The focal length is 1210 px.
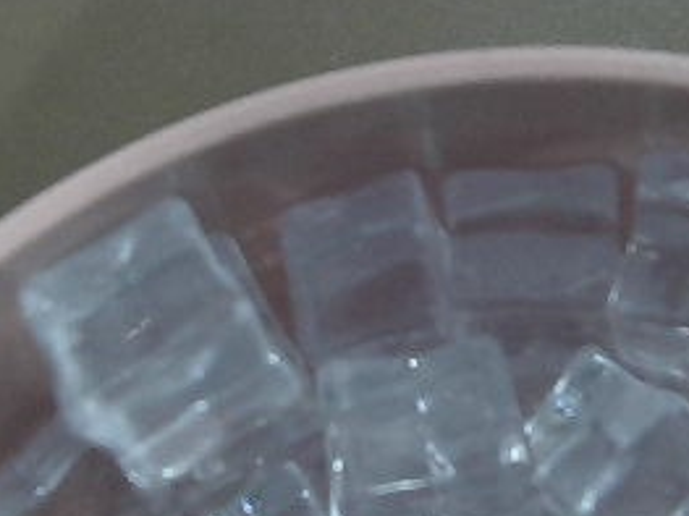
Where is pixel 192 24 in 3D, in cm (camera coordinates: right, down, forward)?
(-2.8, -4.3, 22.3)

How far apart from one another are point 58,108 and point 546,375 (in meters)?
0.111

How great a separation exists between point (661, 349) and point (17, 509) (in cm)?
9.0

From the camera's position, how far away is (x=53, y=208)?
122 millimetres

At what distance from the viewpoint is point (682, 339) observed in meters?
0.151

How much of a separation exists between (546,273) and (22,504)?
0.078 metres

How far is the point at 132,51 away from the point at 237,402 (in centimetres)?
10.4

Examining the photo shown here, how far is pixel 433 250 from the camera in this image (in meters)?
0.157

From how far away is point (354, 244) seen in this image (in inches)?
6.14

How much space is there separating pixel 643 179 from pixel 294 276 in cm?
4.6

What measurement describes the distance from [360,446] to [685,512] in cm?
4.3

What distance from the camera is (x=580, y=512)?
156mm

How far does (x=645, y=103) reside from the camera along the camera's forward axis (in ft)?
0.426

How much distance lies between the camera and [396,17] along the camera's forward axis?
224 millimetres

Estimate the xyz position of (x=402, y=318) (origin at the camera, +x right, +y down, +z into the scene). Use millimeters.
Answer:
(7, 8, 155)

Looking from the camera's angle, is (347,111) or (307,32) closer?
(347,111)

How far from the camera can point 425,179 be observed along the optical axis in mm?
156

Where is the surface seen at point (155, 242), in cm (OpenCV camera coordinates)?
(-2.1, -0.2, 13.3)

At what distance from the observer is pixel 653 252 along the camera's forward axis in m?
0.148
